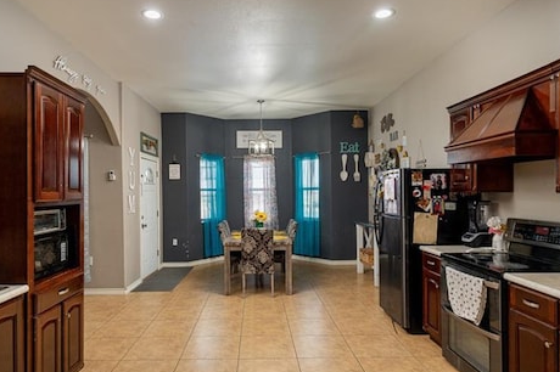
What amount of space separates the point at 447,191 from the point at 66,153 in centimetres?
332

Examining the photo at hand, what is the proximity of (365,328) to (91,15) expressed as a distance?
12.8 ft

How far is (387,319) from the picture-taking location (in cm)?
425

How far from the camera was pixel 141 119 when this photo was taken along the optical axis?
6.16 m

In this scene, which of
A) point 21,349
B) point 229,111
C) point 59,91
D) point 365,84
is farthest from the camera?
point 229,111

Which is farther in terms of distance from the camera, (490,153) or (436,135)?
(436,135)

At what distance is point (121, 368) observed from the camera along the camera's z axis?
9.88 feet

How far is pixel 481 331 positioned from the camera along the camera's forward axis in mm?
2642

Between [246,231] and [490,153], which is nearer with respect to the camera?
[490,153]

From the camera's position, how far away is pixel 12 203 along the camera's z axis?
214 cm

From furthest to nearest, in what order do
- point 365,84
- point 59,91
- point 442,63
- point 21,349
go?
1. point 365,84
2. point 442,63
3. point 59,91
4. point 21,349

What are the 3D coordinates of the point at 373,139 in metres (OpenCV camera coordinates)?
(1.70, -0.85, 7.14)

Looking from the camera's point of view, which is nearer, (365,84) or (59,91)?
(59,91)

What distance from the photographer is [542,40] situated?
9.63ft

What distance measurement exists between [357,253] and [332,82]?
3127 mm

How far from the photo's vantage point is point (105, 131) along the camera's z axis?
205 inches

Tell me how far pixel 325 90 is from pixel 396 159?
1496 mm

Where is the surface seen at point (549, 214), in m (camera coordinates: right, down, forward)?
(1.96, 0.21, 2.86)

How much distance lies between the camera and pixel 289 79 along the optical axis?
528 centimetres

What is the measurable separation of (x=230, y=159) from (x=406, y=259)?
16.3 feet

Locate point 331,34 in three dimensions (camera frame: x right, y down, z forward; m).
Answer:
(0.50, -1.47, 3.82)

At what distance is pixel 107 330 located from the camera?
3.89m

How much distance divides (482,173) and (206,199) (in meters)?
5.34
